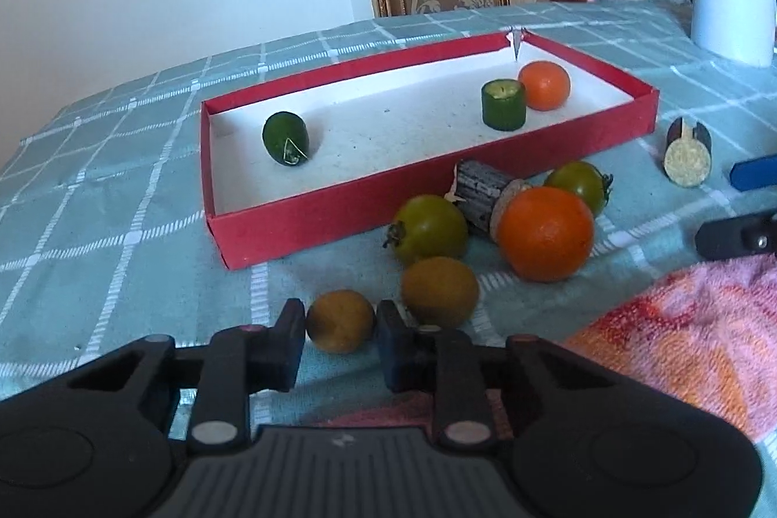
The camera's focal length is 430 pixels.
Numbering the items starting from the image's left edge, which gets number 1, the orange seen at (545, 84) or the small brown round fruit seen at (341, 319)?
=> the small brown round fruit
With the camera turning rightward, would whatever is at the centre of the current view leave the shot earlier or later than the orange seen at (545, 84)?
=> earlier
If a sonar at the camera pinged, whose echo would come back last, the small brown round fruit seen at (341, 319) or the dark green fruit seen at (286, 138)?
=> the dark green fruit
Suppose the dark green fruit seen at (286, 138) and the small brown round fruit seen at (341, 319) traded spots. Would the dark green fruit seen at (286, 138) then be farther from the camera than the small brown round fruit seen at (341, 319)?
=> no
